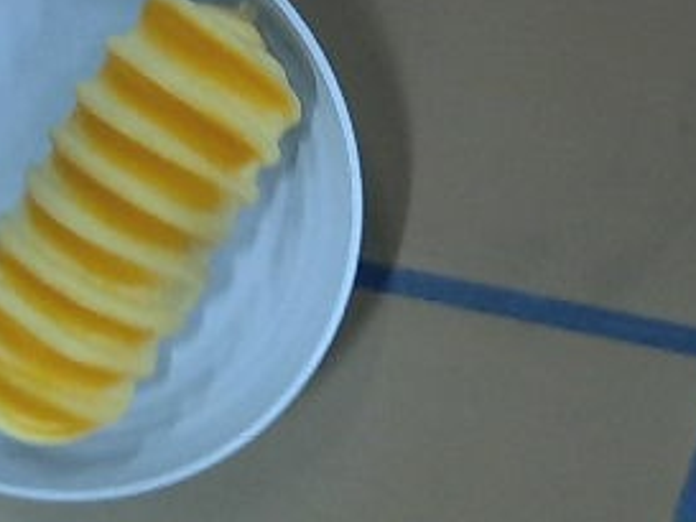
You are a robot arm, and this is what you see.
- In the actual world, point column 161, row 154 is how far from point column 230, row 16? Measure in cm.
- about 4.8 cm
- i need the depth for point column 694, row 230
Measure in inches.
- about 15.4 in
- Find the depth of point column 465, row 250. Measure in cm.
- about 39.6 cm
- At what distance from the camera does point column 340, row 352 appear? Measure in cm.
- about 40.5 cm
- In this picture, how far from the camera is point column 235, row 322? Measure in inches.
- about 15.8 in
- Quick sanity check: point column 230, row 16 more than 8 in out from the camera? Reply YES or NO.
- YES
